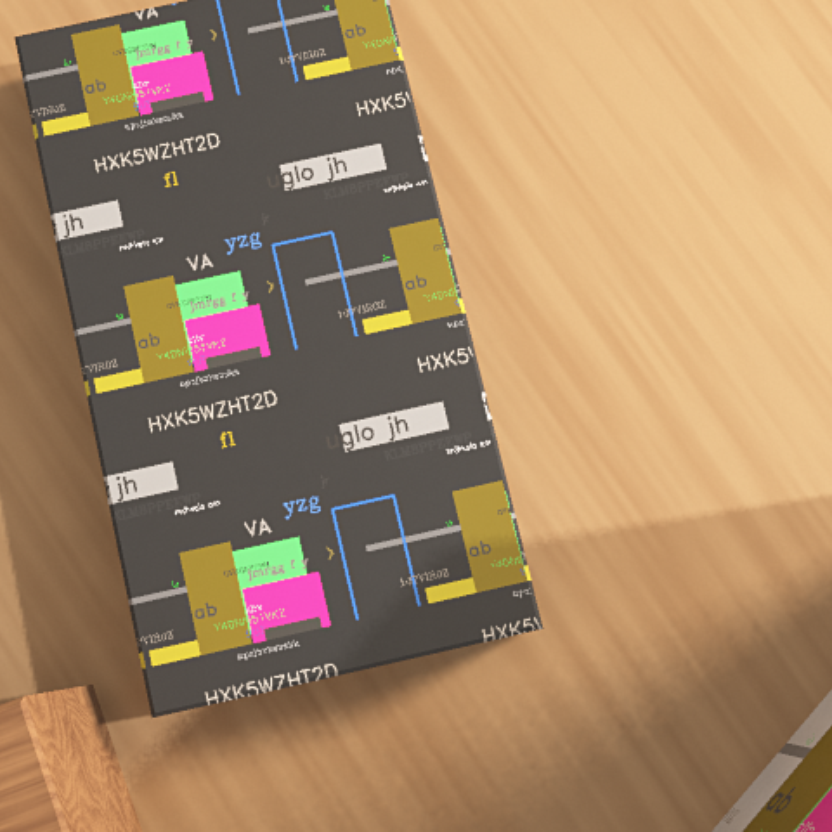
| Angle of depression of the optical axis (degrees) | 80° |
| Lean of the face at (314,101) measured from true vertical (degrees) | 90° |
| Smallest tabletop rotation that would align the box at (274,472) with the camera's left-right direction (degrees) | 77° |
